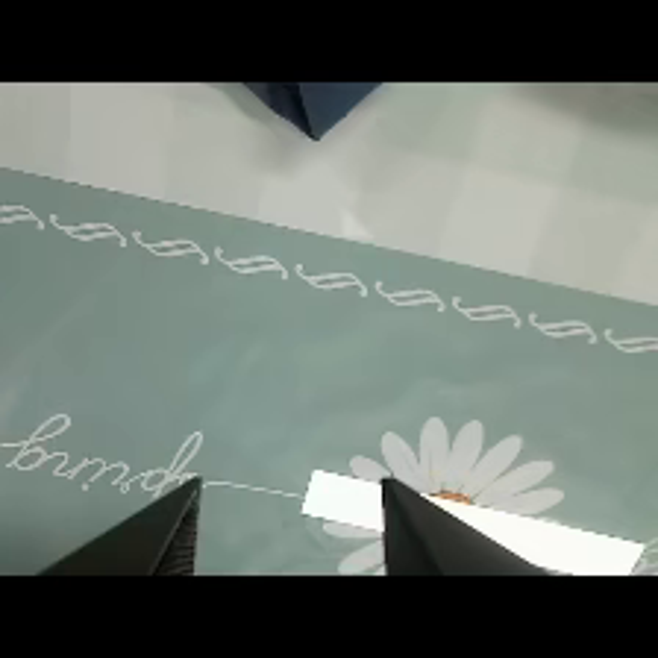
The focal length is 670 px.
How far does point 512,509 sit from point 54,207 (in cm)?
27.2

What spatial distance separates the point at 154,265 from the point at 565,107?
7.26 inches

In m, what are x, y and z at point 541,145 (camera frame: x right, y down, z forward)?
(0.105, -0.091, 0.278)

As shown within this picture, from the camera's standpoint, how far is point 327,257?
300mm

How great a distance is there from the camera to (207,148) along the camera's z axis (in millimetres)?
281

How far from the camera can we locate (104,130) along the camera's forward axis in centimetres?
27.9

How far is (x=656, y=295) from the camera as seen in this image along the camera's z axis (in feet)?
1.000

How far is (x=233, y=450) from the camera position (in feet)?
1.136

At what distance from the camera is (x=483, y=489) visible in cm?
35.2

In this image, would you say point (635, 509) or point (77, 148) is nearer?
point (77, 148)

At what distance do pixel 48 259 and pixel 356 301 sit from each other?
14.1 cm

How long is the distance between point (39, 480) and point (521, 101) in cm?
29.3

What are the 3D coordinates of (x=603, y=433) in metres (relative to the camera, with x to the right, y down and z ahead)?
(0.158, 0.033, 0.336)

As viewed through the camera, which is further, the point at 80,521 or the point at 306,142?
the point at 80,521

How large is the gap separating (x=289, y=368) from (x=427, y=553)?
0.179 m

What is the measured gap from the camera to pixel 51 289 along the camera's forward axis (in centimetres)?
31.0

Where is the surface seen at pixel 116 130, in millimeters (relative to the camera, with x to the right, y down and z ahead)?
(-70, -98, 279)

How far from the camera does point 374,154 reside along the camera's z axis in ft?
0.921

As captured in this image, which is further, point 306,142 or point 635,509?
point 635,509

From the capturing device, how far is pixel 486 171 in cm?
28.3

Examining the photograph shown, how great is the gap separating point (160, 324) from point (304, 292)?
69 millimetres
